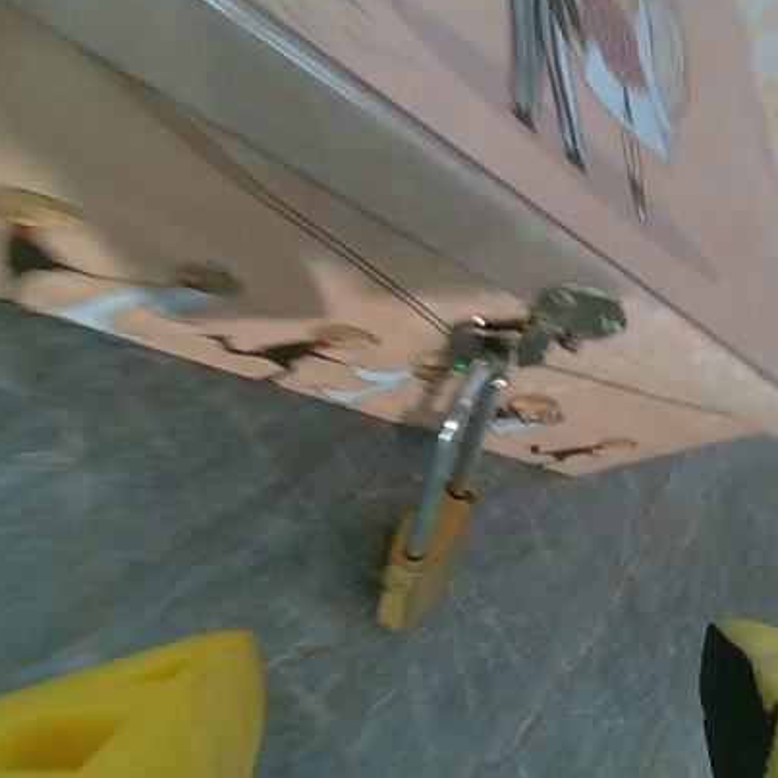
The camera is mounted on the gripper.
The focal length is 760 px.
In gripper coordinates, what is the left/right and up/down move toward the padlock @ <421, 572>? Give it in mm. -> It's 14 mm left and 36 mm down in the gripper's frame.
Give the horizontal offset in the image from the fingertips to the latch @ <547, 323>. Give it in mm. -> Just about 11 mm right.
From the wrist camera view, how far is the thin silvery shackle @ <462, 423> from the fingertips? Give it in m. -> It measures 0.062 m.
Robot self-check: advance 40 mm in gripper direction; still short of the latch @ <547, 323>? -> yes
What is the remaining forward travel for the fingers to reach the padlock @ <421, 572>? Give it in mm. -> The padlock @ <421, 572>: 60 mm.
